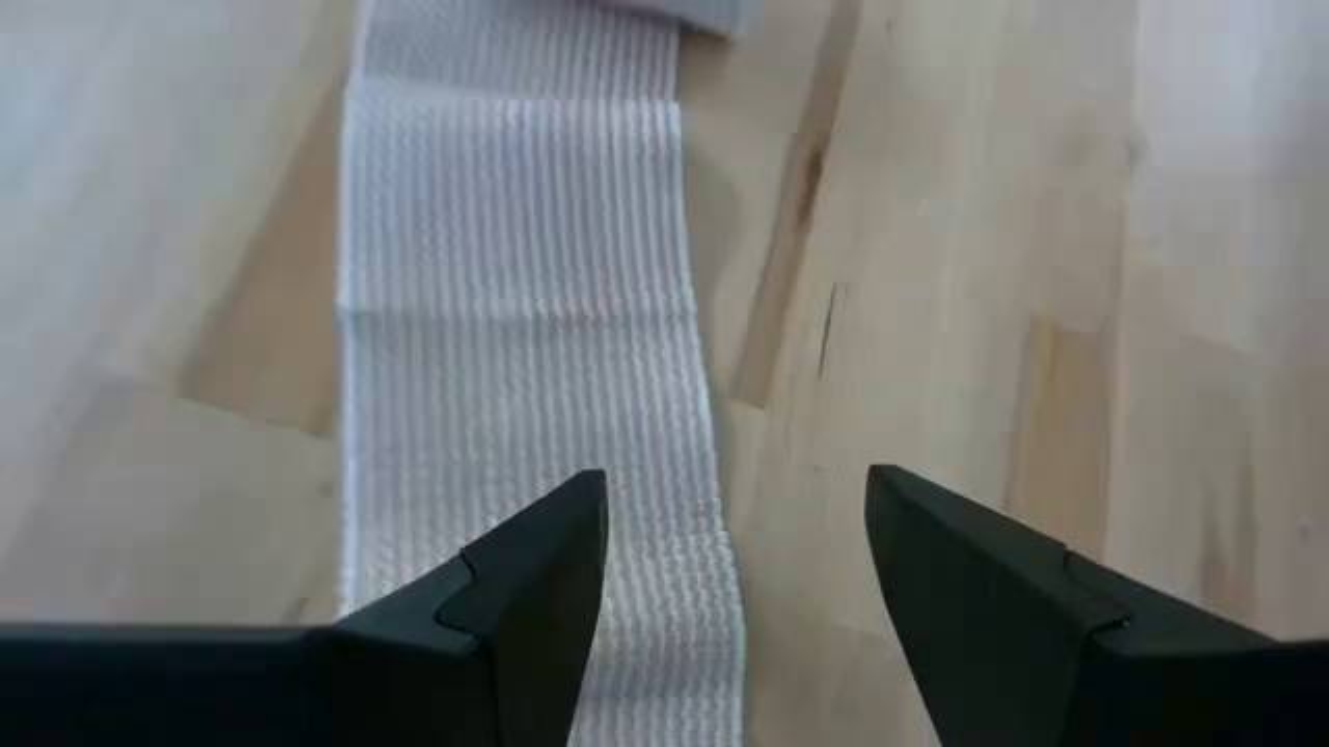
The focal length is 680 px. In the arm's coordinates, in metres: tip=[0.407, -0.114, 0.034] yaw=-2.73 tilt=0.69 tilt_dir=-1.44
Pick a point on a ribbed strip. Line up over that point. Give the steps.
Ribbed strip: at (520, 312)
Spot straight below the gripper: (681, 518)
Gap right in the picture: about -0.036 m
Gap up in the picture: about 0.044 m
Picture right, in the arm's axes = (cos(yaw), sin(yaw)) = (cos(-2.73), sin(-2.73)) = (-0.916, -0.400)
Picture up, in the arm's axes = (-sin(yaw), cos(yaw)) = (0.400, -0.916)
Move = gap right * picture right + gap up * picture up = -0.036 * (-0.916, -0.400) + 0.044 * (0.400, -0.916) = (0.051, -0.026) m
Goal = tip + move = (0.407, -0.114) + (0.051, -0.026) = (0.458, -0.140) m
Length of the move = sqrt(0.051^2 + (-0.026)^2) = 0.057 m
Already lined up (within 0.02 m)? 0.057 >= 0.02, so no
